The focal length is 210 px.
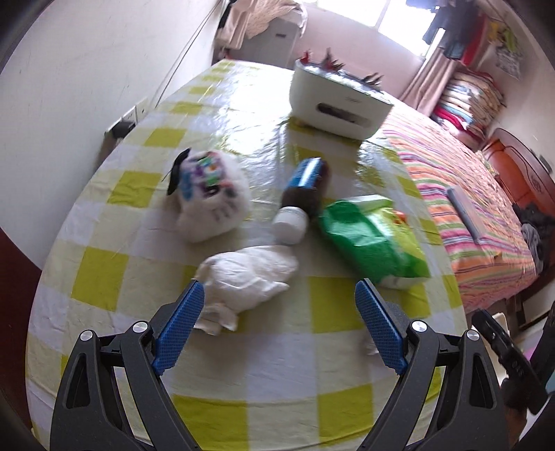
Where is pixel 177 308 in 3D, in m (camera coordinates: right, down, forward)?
(-0.046, 0.037, 0.084)

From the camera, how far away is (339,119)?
0.353 meters

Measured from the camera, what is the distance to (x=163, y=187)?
0.714ft

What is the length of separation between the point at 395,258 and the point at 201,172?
7.75 inches

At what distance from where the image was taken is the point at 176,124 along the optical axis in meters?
0.297

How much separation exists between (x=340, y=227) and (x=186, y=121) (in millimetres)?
302

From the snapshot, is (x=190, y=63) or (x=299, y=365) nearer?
(x=299, y=365)

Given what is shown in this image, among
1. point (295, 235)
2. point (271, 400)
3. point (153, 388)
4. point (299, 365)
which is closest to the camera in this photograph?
point (153, 388)

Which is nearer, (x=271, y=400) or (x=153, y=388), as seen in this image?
(x=153, y=388)

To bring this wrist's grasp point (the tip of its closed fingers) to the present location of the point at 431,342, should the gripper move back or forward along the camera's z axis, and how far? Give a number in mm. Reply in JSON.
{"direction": "back", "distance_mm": 75}

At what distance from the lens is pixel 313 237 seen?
0.231 meters

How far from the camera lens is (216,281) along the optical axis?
0.141 m

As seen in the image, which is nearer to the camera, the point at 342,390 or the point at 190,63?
the point at 342,390

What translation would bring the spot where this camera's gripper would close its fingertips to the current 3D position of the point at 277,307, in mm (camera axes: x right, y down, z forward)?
(-1, 34, 46)

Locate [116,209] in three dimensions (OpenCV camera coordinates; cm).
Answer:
(-17.8, -2.1, 18.4)

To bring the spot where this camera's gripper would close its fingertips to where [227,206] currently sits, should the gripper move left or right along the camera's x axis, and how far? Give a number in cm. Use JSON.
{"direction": "left", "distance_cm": 4.3}

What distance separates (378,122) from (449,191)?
0.255 m

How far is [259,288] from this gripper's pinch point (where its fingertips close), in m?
0.028

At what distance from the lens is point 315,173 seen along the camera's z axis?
0.755 feet

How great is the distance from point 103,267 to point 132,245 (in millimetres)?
38

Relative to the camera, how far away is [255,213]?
0.231 metres

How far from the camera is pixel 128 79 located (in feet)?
1.322

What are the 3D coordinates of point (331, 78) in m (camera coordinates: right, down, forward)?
(0.091, -0.257, 0.294)

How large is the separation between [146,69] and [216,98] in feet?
1.365

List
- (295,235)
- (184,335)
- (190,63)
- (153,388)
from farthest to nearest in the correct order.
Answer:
(190,63)
(295,235)
(184,335)
(153,388)

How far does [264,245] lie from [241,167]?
0.118m

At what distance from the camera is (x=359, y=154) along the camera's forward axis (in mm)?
384
